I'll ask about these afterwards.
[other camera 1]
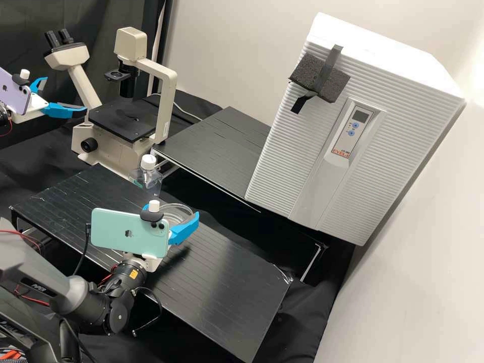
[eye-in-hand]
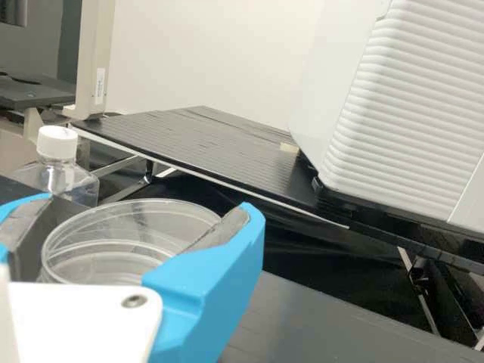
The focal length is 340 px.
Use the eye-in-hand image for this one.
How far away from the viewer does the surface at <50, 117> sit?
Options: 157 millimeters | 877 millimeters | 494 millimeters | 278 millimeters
494 millimeters
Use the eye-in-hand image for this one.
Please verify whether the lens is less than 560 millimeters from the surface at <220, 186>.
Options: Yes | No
No
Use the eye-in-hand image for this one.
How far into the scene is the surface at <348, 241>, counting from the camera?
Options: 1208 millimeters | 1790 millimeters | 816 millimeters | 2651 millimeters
816 millimeters
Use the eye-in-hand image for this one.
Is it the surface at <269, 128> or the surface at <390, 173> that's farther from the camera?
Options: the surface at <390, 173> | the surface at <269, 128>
the surface at <269, 128>
